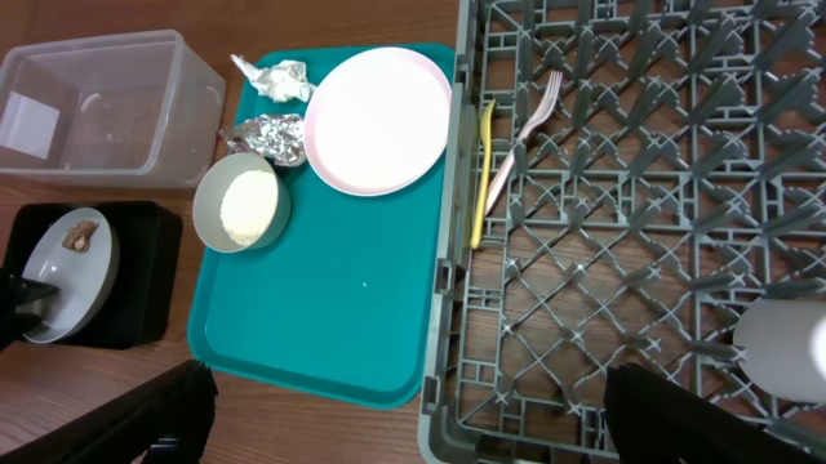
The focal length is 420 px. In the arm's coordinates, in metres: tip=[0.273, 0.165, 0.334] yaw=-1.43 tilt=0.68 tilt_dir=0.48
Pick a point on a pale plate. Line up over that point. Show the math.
Pale plate: pixel (377, 117)
Going straight down, the gripper lands at: (499, 333)
Gap right in the image: about -0.135 m
Gap up in the image: about 0.249 m
Image right, in the arm's axes = (cos(yaw), sin(yaw)) = (cos(-1.43), sin(-1.43)) = (0.140, -0.990)
Image up, in the arm's axes = (-sin(yaw), cos(yaw)) = (0.990, 0.140)
Move = gap right * image right + gap up * image up = -0.135 * (0.140, -0.990) + 0.249 * (0.990, 0.140) = (0.228, 0.169) m
Goal = tip + move = (0.273, 0.165) + (0.228, 0.169) = (0.501, 0.334) m
Length of the move = sqrt(0.228^2 + 0.169^2) = 0.284 m
Lined up to begin with (within 0.02 m)? 0.284 >= 0.02, so no
